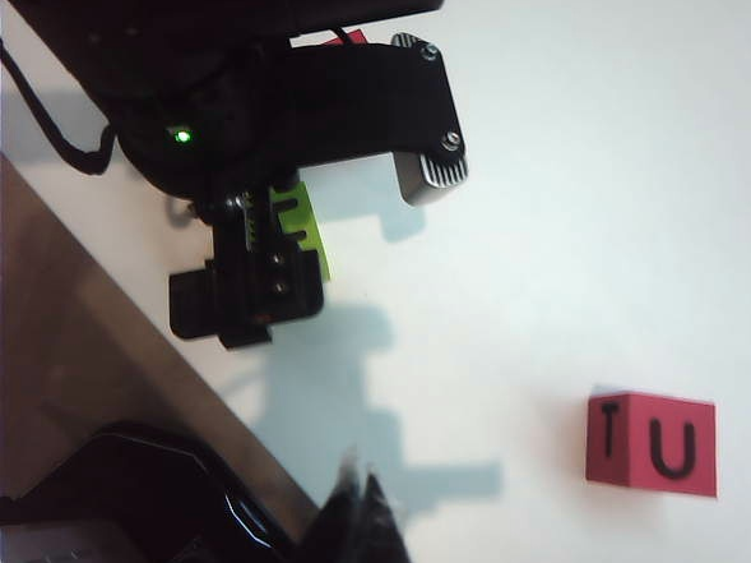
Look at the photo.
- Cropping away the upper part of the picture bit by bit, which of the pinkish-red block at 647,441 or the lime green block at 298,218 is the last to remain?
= the pinkish-red block
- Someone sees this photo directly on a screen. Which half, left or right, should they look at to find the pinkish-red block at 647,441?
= right
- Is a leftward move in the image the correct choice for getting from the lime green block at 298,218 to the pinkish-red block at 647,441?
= no
